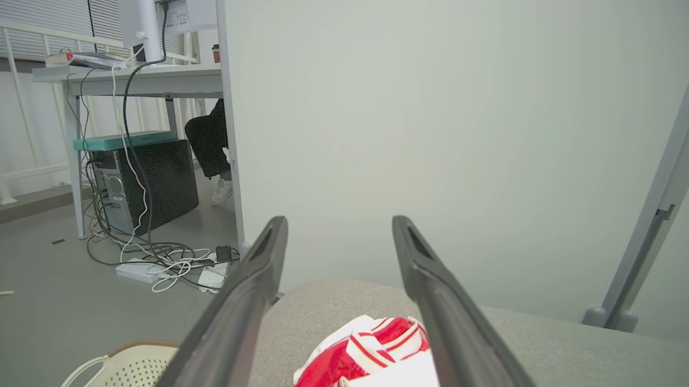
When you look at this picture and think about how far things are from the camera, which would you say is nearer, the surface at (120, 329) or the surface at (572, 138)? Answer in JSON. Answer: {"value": "surface at (572, 138)"}
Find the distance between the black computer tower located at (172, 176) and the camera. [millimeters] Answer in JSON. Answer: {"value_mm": 1515}
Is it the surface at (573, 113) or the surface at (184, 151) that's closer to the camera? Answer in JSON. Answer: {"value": "surface at (573, 113)"}
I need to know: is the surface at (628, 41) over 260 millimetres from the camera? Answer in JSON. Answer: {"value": true}
